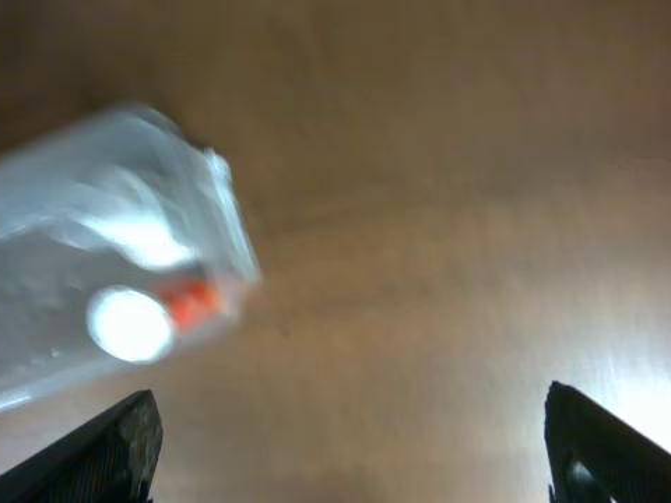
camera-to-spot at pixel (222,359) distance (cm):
36
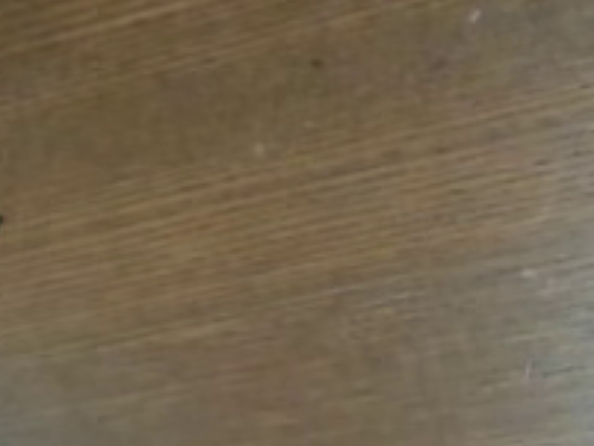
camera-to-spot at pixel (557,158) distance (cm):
22
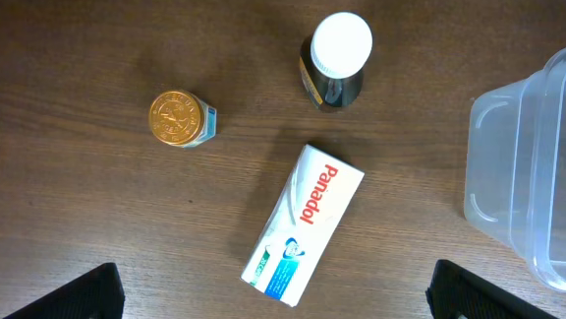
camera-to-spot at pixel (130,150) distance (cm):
28
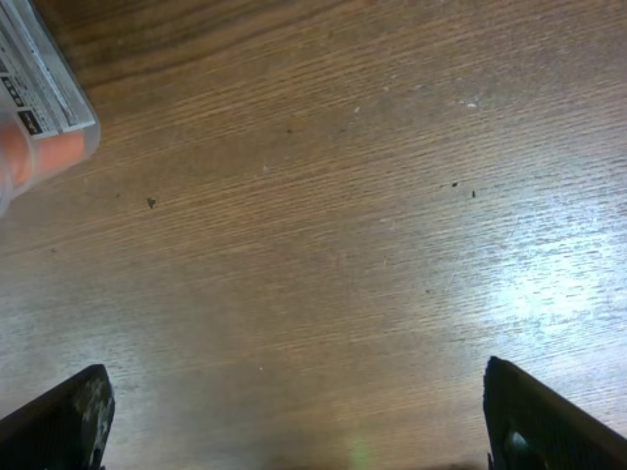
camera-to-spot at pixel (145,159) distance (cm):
23
